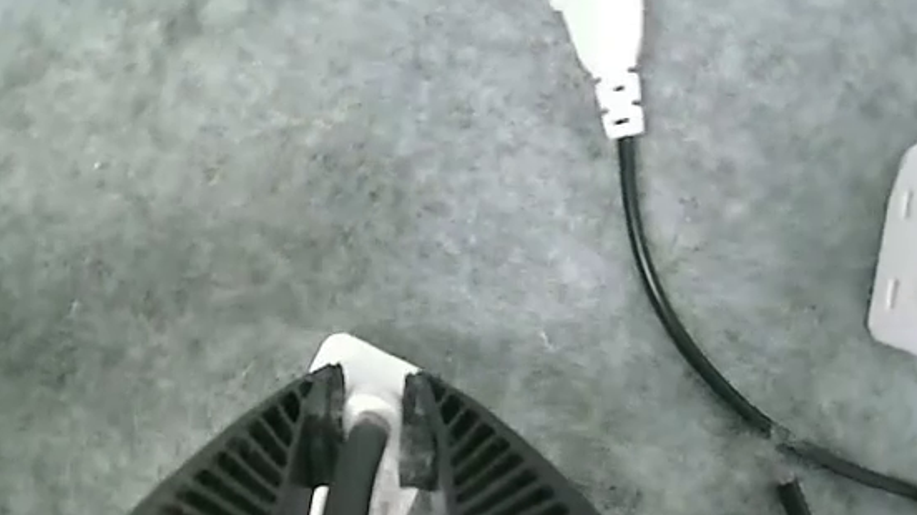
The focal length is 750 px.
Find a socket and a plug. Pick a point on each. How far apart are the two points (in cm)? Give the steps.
Socket: at (911, 251), depth: about 15.7 cm
Plug: at (603, 24), depth: about 16.6 cm
Offset in the image plane: about 7.9 cm
Depth offset = 16.6 - 15.7 = 0.9 cm
Straight-line distance = sqrt(offset in the image plane^2 + depth offset^2) = sqrt(7.9^2 + 0.9^2) = 8.0 cm
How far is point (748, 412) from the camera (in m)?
0.164
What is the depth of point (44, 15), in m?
0.176
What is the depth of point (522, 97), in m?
0.175
